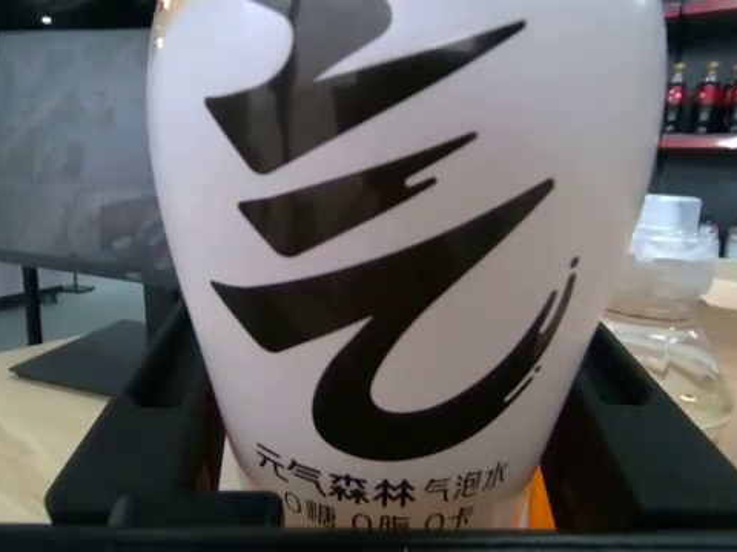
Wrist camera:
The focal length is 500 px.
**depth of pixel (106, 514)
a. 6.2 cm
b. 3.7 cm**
a.

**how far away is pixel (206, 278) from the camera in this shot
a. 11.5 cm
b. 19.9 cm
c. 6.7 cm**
c.

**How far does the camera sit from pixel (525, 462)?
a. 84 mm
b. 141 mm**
a.

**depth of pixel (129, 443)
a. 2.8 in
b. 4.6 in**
a.

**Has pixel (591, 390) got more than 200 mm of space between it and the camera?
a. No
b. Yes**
a.

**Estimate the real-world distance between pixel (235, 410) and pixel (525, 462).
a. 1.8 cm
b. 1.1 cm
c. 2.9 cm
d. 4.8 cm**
d.

